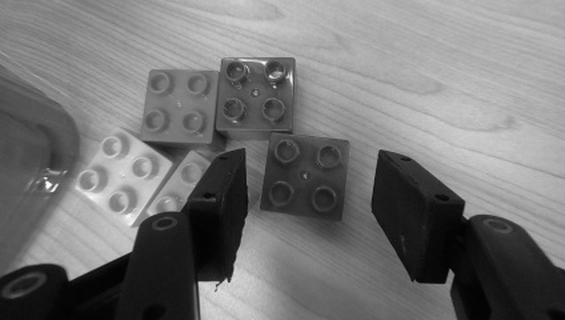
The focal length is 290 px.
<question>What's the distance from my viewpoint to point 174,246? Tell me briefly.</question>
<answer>Point 174,246 sits 62 mm from the camera.</answer>
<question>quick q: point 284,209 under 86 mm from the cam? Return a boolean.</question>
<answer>false</answer>
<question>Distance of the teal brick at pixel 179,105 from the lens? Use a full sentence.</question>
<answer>The distance between the camera and the teal brick at pixel 179,105 comes out to 121 mm.</answer>
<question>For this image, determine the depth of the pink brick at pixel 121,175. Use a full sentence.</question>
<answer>The depth at the pink brick at pixel 121,175 is 118 mm.</answer>
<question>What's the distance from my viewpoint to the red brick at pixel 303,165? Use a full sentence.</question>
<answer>From the lens, the red brick at pixel 303,165 is about 109 mm away.</answer>
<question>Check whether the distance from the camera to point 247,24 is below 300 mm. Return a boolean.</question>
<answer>true</answer>
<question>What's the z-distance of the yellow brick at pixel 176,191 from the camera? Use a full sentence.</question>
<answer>Seen from the camera, the yellow brick at pixel 176,191 lies at a depth of 115 mm.</answer>
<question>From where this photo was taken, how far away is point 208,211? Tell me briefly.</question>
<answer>In camera coordinates, point 208,211 has a depth of 72 mm.</answer>
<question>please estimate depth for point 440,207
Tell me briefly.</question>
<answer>The depth at point 440,207 is 69 mm.</answer>
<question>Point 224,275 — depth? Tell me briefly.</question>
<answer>Measured from the camera, point 224,275 is 76 mm away.</answer>
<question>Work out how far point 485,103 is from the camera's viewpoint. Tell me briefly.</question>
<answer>Measured from the camera, point 485,103 is 128 mm away.</answer>
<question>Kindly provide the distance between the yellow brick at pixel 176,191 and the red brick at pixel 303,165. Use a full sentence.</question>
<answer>A straight line from the yellow brick at pixel 176,191 to the red brick at pixel 303,165 would be 51 mm long.</answer>
